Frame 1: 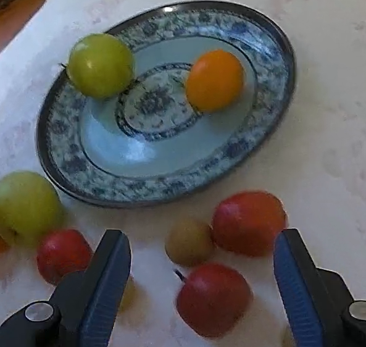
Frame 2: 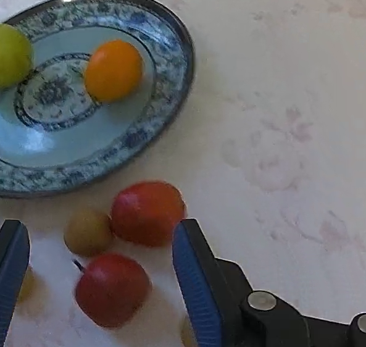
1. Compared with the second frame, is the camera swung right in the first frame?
no
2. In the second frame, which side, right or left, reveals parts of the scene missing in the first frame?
right
